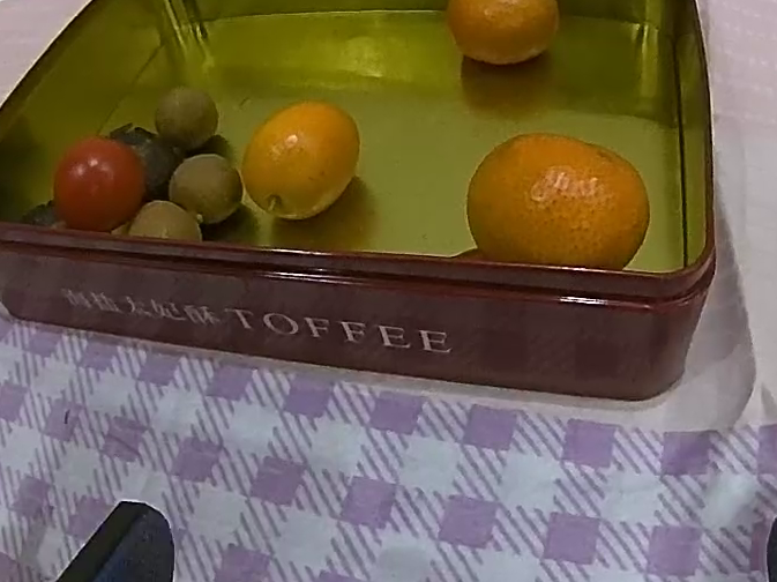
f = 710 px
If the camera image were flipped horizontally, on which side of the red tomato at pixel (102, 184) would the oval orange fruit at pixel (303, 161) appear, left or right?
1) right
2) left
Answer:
2) left
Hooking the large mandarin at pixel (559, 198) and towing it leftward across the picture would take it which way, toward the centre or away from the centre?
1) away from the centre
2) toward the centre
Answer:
2) toward the centre
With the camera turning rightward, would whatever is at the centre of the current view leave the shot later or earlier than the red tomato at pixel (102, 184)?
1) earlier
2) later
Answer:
2) later
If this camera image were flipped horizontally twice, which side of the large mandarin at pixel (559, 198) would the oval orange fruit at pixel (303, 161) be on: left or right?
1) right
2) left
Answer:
2) left
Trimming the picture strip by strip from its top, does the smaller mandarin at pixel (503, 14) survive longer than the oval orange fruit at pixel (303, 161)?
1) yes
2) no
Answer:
2) no
